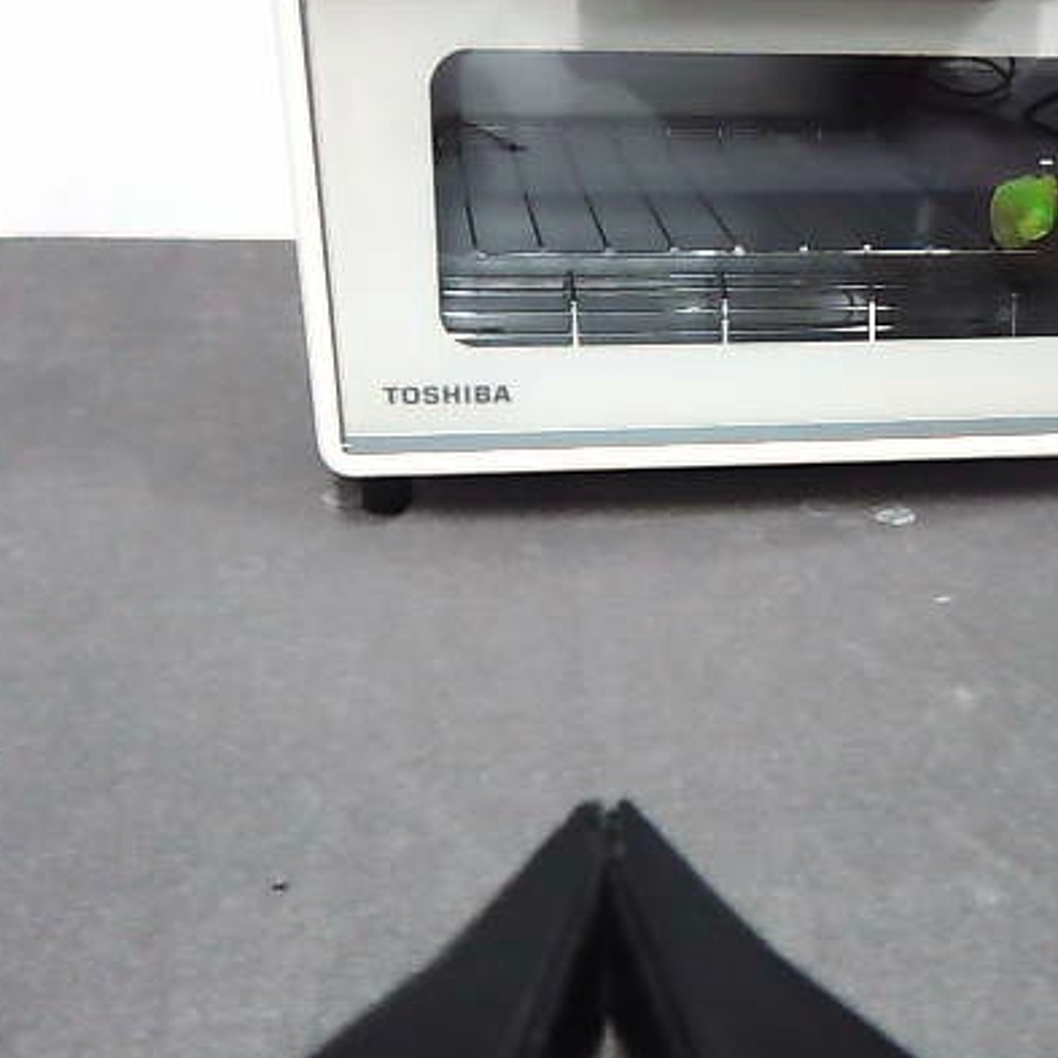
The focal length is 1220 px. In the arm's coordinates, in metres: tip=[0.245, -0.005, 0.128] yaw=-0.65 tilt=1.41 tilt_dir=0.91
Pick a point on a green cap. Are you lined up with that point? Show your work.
Green cap: pixel (1029, 211)
Going straight down, the gripper lands: below the picture
Gap right in the picture ≈ 0.138 m
Gap up in the picture ≈ 0.317 m
Picture right, in the arm's axes = (cos(yaw), sin(yaw)) = (cos(-0.65), sin(-0.65)) = (0.796, -0.605)
Picture up, in the arm's axes = (-sin(yaw), cos(yaw)) = (0.605, 0.796)
Move = gap right × picture right + gap up × picture up = 0.138 × (0.796, -0.605) + 0.317 × (0.605, 0.796) = (0.302, 0.169) m
Target = tip + move = (0.245, -0.005) + (0.302, 0.169) = (0.547, 0.164) m
Length of the move = √(0.302² + 0.169²) = 0.346 m
Lined up (within 0.02 m)? 0.346 ≥ 0.02, so no
